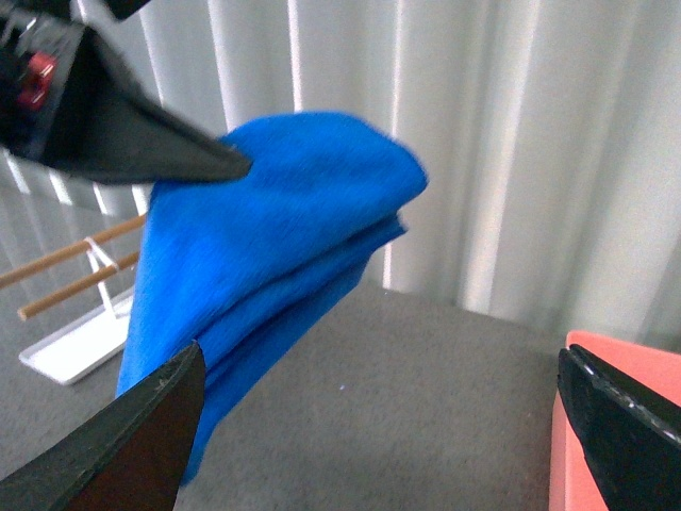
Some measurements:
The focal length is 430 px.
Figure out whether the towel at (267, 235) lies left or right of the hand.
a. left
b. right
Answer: a
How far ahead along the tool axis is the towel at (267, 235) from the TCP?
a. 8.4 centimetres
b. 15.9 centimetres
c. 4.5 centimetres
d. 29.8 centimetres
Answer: a
